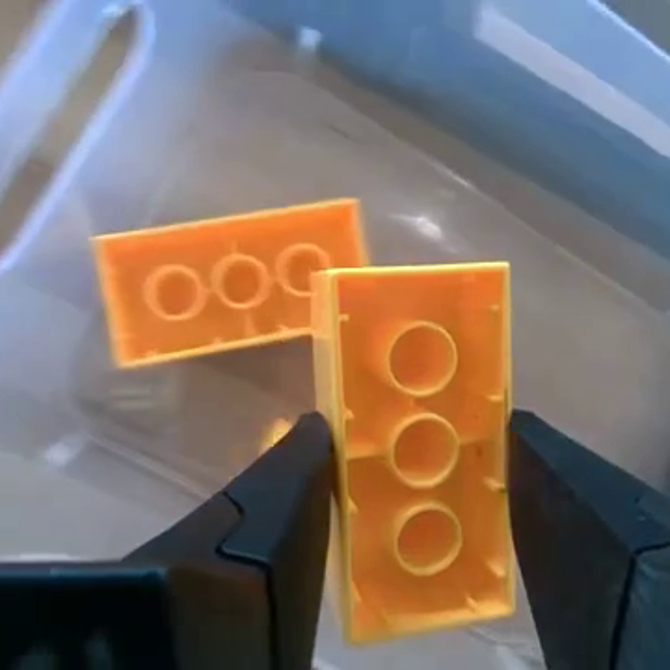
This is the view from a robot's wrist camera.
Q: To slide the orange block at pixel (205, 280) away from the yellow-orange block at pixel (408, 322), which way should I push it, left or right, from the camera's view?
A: Left
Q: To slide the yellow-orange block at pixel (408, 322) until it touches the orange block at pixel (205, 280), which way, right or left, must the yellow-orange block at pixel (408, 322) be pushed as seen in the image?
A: Left
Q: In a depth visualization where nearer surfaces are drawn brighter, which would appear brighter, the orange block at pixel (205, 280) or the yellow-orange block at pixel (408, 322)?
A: The yellow-orange block
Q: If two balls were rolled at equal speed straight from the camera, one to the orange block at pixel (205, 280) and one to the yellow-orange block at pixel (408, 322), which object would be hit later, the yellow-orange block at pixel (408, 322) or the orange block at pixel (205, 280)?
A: The orange block
